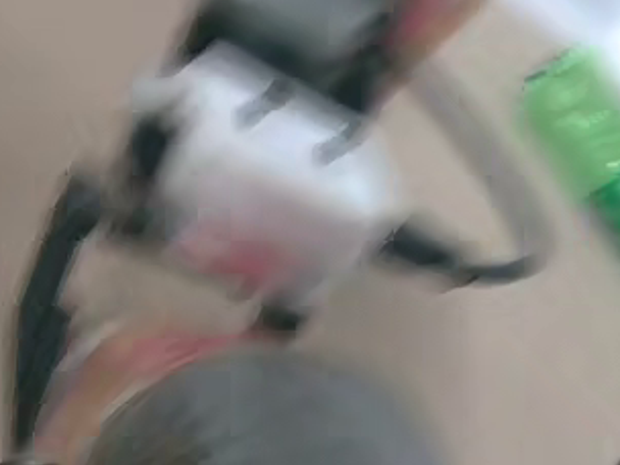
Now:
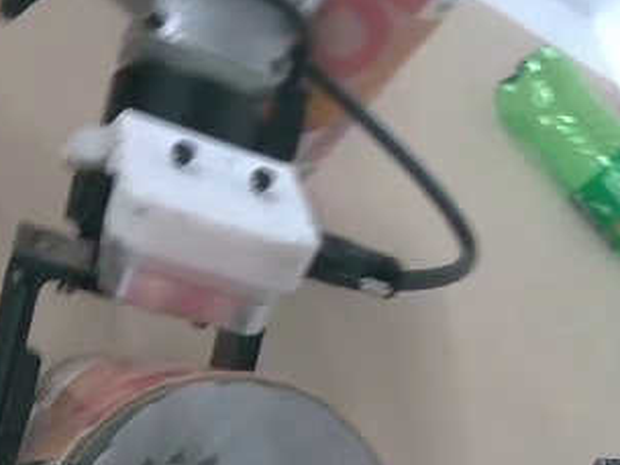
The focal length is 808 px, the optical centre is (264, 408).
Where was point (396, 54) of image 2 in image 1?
[439, 33]
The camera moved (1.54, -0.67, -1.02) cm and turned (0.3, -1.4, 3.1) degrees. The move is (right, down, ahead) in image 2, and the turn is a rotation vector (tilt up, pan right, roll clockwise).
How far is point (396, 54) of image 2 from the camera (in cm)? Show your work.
Match in image 1: (439, 33)
Lens distortion: small
Corrected for the turn = (439, 33) rotated by (-0.3, 1.4, -3.1) degrees = (439, 27)
Parallax in x = 439 - 396 = 43 px
Pixels from centre = 439 - 264 = 175 px
Depth = (focal length * move right - pixels from centre * move ahead) / parallax = (808 * 1.54 - 175 * (-1.02)) / 43 = (1244.32 - (-178.5)) / 43 = 1422.82 / 43 = 33.1 cm
